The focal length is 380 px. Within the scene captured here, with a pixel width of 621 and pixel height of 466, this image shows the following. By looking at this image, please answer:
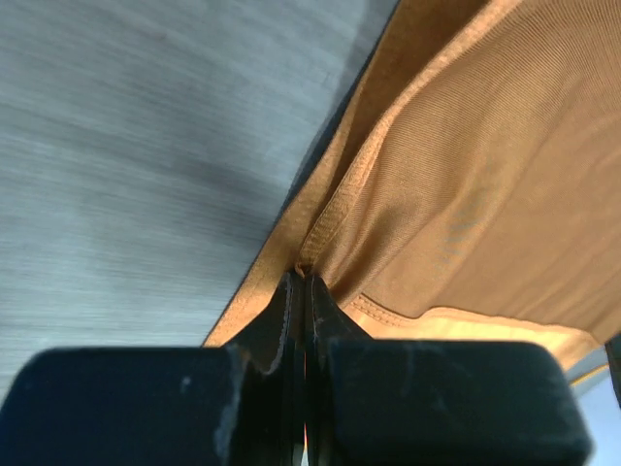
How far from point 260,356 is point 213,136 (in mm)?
60

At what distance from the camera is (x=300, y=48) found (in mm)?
96

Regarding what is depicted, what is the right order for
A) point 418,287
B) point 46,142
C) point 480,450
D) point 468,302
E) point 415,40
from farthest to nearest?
point 468,302
point 418,287
point 415,40
point 46,142
point 480,450

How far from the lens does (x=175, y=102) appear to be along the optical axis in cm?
9.2

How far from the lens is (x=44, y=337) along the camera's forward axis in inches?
4.76

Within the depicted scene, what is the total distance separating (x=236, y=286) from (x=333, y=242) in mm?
40

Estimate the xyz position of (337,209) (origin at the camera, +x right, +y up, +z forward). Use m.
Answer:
(0.009, 0.009, 0.137)

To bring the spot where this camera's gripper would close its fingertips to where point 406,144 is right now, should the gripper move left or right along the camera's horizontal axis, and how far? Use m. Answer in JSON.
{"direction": "right", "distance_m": 0.036}

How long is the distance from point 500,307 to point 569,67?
0.541 feet

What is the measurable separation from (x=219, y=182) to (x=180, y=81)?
0.030 m

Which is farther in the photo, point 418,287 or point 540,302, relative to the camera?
point 540,302

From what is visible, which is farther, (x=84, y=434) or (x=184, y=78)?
(x=184, y=78)

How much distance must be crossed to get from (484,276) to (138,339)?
0.597 ft

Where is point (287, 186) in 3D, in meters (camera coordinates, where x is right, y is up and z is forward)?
(-0.008, 0.015, 0.122)

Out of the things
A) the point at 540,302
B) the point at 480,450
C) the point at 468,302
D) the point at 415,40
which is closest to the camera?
the point at 480,450

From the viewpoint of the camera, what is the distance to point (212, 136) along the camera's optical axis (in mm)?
101

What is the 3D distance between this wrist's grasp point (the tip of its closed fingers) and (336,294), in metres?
0.027

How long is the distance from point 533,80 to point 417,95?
0.049 metres

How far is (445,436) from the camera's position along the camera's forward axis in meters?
0.029

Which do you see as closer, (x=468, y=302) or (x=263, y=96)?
(x=263, y=96)

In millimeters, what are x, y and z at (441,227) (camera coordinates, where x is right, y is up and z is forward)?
(59, 3, 171)

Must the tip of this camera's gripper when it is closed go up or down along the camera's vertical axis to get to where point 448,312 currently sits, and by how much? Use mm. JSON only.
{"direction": "down", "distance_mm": 28}

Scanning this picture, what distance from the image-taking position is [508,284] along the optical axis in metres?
0.240

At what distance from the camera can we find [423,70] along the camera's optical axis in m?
0.112

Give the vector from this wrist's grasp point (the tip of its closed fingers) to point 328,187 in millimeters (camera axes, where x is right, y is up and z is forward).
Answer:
(9, 34, -19)

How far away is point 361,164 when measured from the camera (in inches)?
5.01

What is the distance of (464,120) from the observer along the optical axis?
0.450 ft
